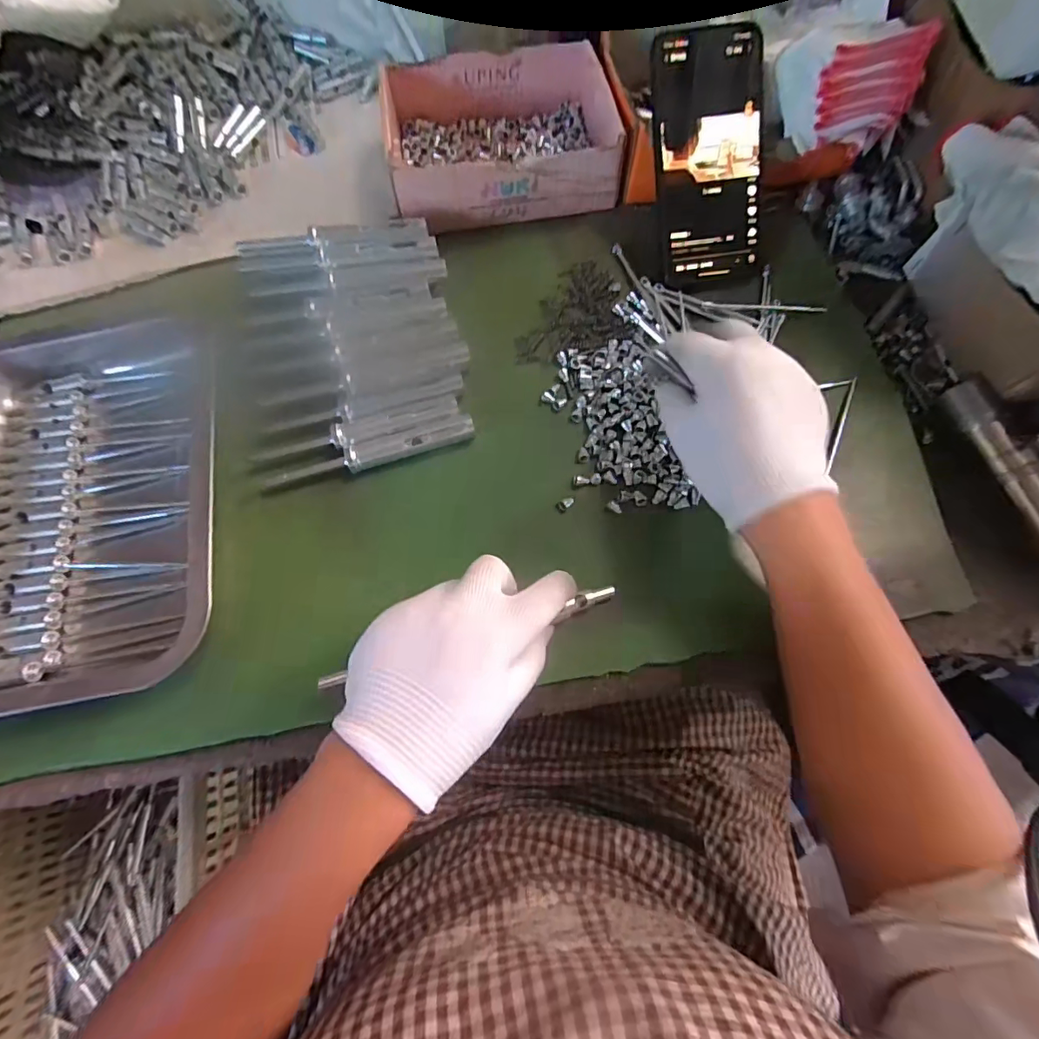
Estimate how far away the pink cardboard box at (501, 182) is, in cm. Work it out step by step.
Edge pixels: (386, 155), (623, 124)
Real span parallel to the image plane ≈ 19.3 cm
Span in the image = √((623 - 386)² + (155 - 124)²) = 239 px
Focal length ≈ 510 px
Distance from the camera = focal length · real span / span in the image = 510 · 19.3 / 239 = 41.2 cm
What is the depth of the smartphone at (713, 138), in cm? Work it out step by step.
Edge pixels: (705, 25), (705, 281)
Real span parallel to the image plane ≈ 18.6 cm
Span in the image = 281 - 25 = 256 px
Distance from the camera = focal length · real span / span in the image = 510 · 18.6 / 256 = 37.1 cm
